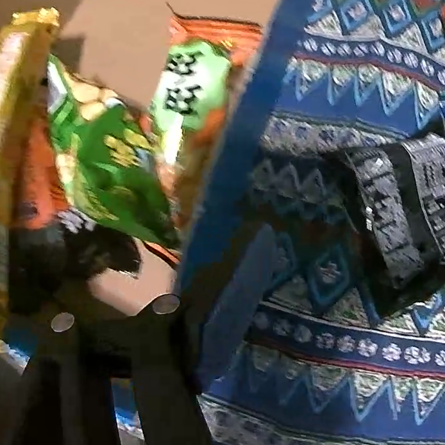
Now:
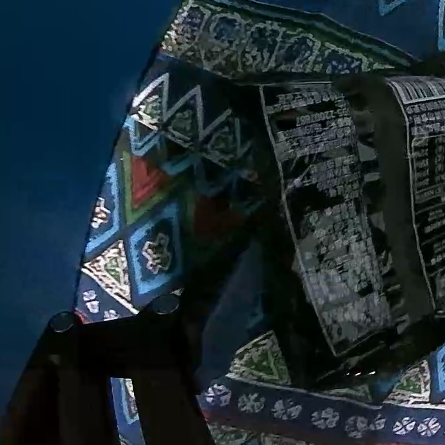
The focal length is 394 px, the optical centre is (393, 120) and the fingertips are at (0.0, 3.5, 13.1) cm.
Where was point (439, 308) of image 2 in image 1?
[444, 255]
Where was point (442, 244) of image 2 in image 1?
[439, 219]
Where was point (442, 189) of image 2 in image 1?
[433, 189]
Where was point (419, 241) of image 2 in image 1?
[426, 217]
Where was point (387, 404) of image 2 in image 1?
[428, 341]
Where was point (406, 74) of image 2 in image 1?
[406, 141]
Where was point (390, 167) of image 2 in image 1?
[408, 181]
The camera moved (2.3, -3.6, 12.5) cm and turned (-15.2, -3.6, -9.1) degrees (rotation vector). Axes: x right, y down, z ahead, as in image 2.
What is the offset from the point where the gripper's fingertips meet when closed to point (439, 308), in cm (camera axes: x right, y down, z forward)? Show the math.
Match in image 1: (444, 255)
Lens distortion: large, but it has little effect on this depth
With the camera's turn undone = (444, 255) rotated by (15.2, 3.6, 9.1) degrees = (453, 154)
Disparity in y = 154 - 308 = -154 px
Pixels from centre = 154 - 120 = 34 px
Depth = (focal length · move down - pixels from centre · move ahead) / disparity = (394 · (-3.6) - 34 · 12.5) / (-154) = (-1418.4 - 425) / (-154) = -1843.4 / (-154) = 12.0 cm
Right of the camera ≈ 1.5 cm
Down from the camera ≈ 6.3 cm
Offset = (right, down, depth) - fingertips = (1.5, 6.3, 12.0) - (0.0, 3.5, 13.1) = (1.5, 2.8, -1.1) cm
Would the fingertips close on that exact spot? no
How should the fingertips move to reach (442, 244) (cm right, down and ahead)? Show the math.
Match in image 1: (439, 219)
Lens distortion: small
With the camera's turn undone = (439, 219) rotated by (15.2, 3.6, 9.1) degrees = (455, 121)
Disparity in y = 121 - 244 = -123 px
Pixels from centre = 121 - 120 = 1 px
Depth = (focal length · move down - pixels from centre · move ahead) / disparity = (394 · (-3.6) - 1 · 12.5) / (-123) = (-1418.4 - 12.5) / (-123) = -1430.9 / (-123) = 11.6 cm
Right of the camera ≈ 1.5 cm
Down from the camera ≈ 3.8 cm
Offset = (right, down, depth) - fingertips = (1.5, 3.8, 11.6) - (0.0, 3.5, 13.1) = (1.5, 0.3, -1.5) cm
Would the fingertips close on that exact spot? yes
